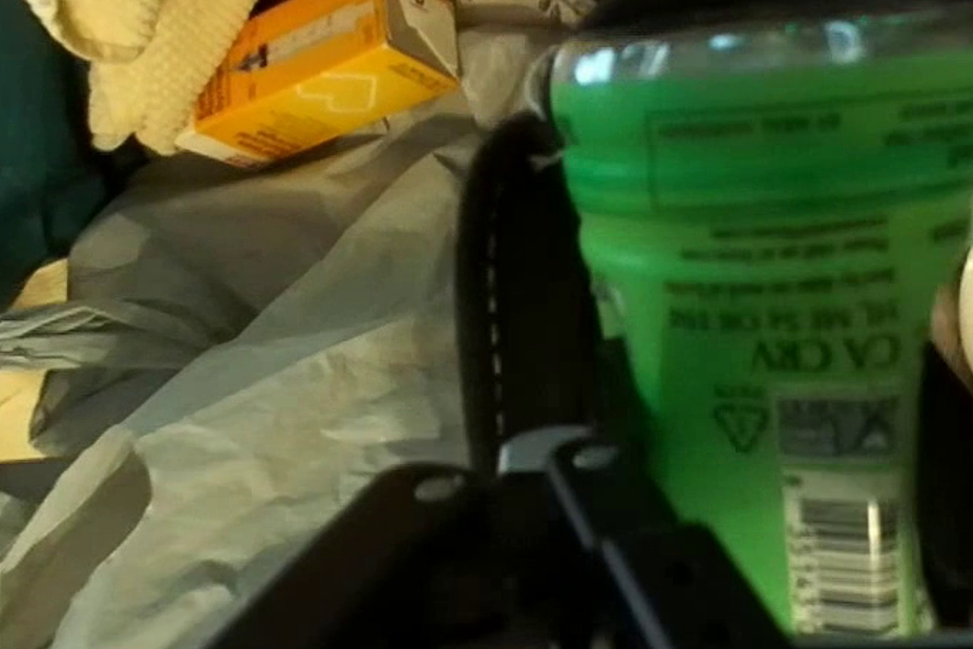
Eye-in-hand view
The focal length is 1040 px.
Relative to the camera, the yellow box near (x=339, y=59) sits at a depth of forty-two centimetres.
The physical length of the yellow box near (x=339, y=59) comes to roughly twelve centimetres.
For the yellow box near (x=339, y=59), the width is six centimetres.
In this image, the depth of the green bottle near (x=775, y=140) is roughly twelve centimetres.
